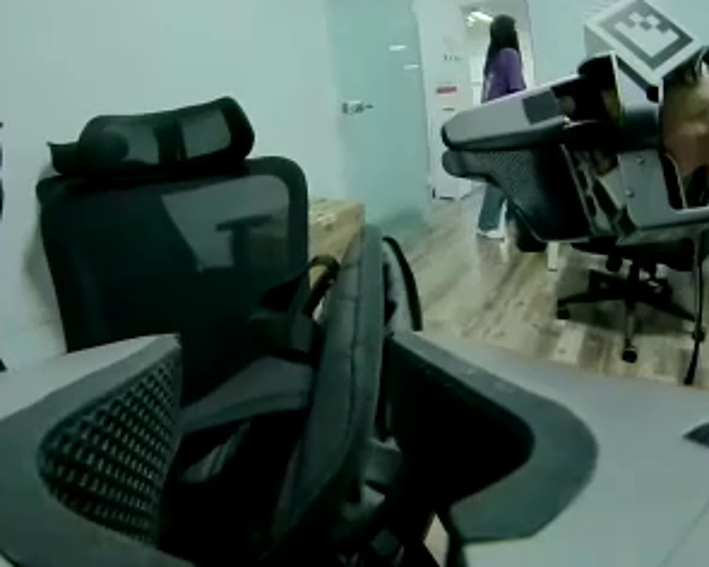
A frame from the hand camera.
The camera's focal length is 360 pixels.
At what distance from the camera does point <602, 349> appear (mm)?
Estimated at 1441 millimetres.

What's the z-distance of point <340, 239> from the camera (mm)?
Roughly 2092 millimetres.

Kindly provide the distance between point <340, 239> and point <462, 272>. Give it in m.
It comes to 0.766 metres.

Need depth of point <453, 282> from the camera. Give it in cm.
Roughly 215.8 centimetres from the viewpoint.

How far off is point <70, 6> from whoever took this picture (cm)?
Somewhere near 91.4 centimetres.

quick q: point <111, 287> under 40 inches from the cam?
yes

